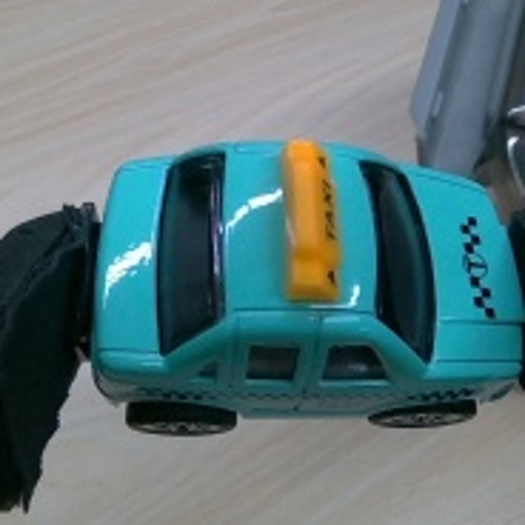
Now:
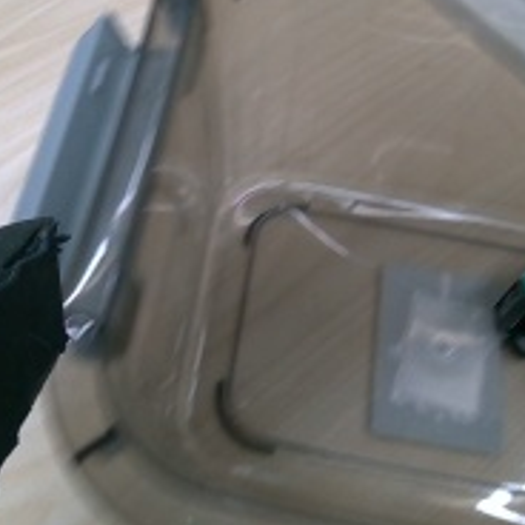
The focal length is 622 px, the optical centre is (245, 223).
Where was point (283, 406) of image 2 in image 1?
out of view
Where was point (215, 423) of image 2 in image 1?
hidden
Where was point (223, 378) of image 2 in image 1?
hidden
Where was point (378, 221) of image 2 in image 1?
out of view
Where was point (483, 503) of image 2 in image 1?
out of view
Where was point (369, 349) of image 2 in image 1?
out of view
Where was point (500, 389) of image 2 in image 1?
out of view
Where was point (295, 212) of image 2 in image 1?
out of view
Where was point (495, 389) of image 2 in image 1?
out of view
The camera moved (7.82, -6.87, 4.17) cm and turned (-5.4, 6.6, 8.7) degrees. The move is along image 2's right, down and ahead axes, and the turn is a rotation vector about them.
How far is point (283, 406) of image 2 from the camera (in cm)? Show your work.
In image 1: out of view, so can't triangulate
Depth ≈ 24.1 cm
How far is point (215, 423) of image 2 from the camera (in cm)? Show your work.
In image 1: hidden, so can't triangulate
Depth ≈ 23.7 cm
